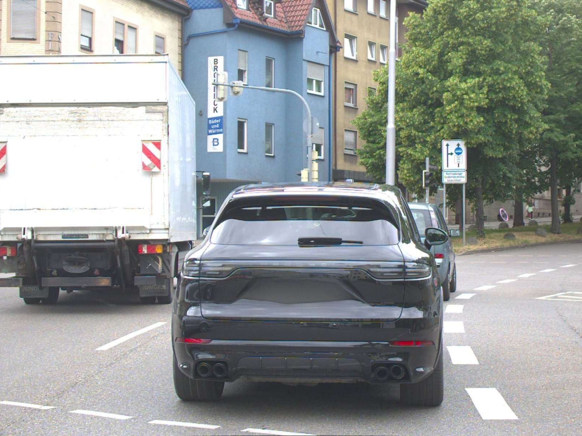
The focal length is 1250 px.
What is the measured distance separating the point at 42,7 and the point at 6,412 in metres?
41.6

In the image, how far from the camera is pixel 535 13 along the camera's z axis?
154ft

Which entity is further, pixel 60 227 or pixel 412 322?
pixel 60 227

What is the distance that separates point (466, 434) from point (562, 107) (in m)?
44.6

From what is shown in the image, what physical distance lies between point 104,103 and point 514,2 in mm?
31789

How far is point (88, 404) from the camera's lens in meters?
9.28

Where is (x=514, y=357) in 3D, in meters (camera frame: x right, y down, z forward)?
(2.22, 1.38, 12.38)

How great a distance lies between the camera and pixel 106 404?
9.37 m

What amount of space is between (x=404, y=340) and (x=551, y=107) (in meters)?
43.1

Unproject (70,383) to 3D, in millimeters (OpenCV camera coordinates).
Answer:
(-1829, 1366, 10355)

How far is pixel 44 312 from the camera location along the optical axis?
1747cm

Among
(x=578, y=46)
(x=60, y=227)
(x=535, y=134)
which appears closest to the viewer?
(x=60, y=227)

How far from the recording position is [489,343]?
13516mm

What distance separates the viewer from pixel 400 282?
823cm

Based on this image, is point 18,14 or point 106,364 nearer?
point 106,364

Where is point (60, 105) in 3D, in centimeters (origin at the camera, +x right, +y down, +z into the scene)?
(-307, -149, 1653)

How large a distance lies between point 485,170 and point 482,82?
394cm

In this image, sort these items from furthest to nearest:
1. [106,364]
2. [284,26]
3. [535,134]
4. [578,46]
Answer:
[284,26]
[578,46]
[535,134]
[106,364]

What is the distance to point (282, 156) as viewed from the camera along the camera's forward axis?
62.0m

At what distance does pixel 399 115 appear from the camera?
161 feet

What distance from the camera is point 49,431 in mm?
8254

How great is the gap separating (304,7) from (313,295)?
186 feet

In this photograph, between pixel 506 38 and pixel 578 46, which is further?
pixel 578 46
